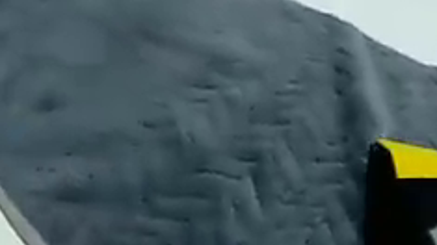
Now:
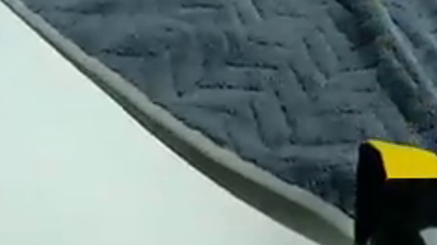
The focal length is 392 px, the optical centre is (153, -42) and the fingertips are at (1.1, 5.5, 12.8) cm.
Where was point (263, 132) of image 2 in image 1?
out of view
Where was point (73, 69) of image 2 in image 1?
out of view
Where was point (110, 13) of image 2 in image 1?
[86, 202]
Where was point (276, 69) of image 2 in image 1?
out of view
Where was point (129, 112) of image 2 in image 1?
out of view
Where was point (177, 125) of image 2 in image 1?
out of view
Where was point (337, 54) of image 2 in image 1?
out of view
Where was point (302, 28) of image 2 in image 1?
[307, 223]
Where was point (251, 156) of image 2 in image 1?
out of view
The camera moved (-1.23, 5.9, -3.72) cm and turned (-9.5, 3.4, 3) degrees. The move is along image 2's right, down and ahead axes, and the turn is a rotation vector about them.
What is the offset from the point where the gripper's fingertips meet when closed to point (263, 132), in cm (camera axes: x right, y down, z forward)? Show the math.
Same point in image 1: out of view, so can't triangulate
Depth by eye ≈ 14.5 cm
Right of the camera ≈ 4.5 cm
Down from the camera ≈ 7.2 cm
Offset = (right, down, depth) − fingertips = (4.5, 7.2, 14.5) − (1.1, 5.5, 12.8) = (3.4, 1.7, 1.7) cm
Would the fingertips close on that exact spot? no
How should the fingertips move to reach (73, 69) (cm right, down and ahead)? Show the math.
Same point in image 1: out of view, so can't triangulate
Depth by eye ≈ 17.5 cm
Right of the camera ≈ -3.7 cm
Down from the camera ≈ 5.2 cm
Offset = (right, down, depth) − fingertips = (-3.7, 5.2, 17.5) − (1.1, 5.5, 12.8) = (-4.8, -0.3, 4.7) cm
Would the fingertips close on that exact spot? no
